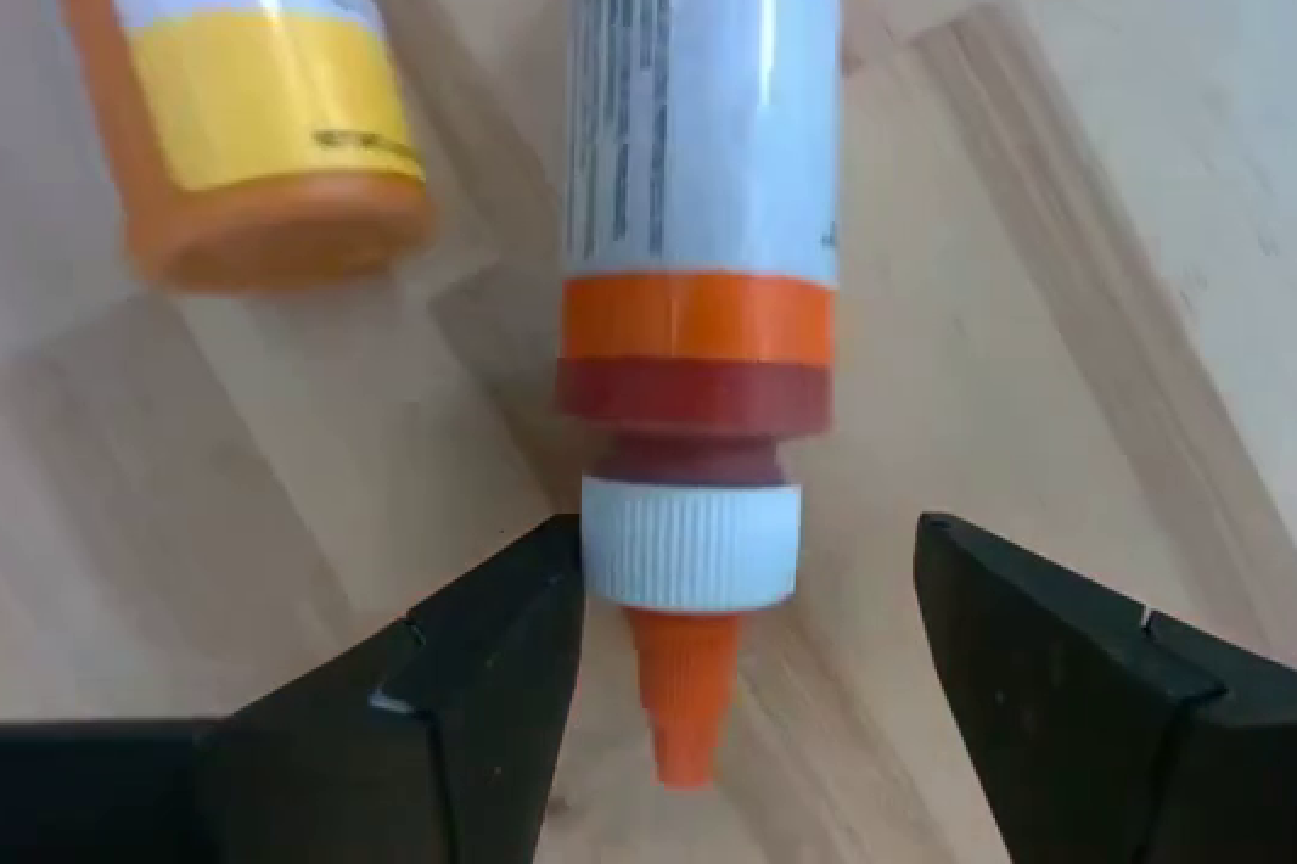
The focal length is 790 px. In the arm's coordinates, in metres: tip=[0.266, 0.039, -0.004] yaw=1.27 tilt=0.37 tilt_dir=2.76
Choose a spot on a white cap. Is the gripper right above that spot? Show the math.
White cap: at (687, 541)
Spot straight below the gripper: (773, 559)
Gap right in the image ≈ -0.012 m
Gap up in the image ≈ 0.006 m
Image right, in the arm's axes = (cos(yaw), sin(yaw)) = (cos(1.27), sin(1.27)) = (0.296, 0.955)
Image up, in the arm's axes = (-sin(yaw), cos(yaw)) = (-0.955, 0.296)
Move = gap right × image right + gap up × image up = -0.012 × (0.296, 0.955) + 0.006 × (-0.955, 0.296) = (-0.009, -0.010) m
Goal = tip + move = (0.266, 0.039) + (-0.009, -0.010) = (0.257, 0.029) m
Length of the move = √((-0.009)² + (-0.010)²) = 0.013 m
Lined up (within 0.02 m)? 0.013 < 0.02, so yes
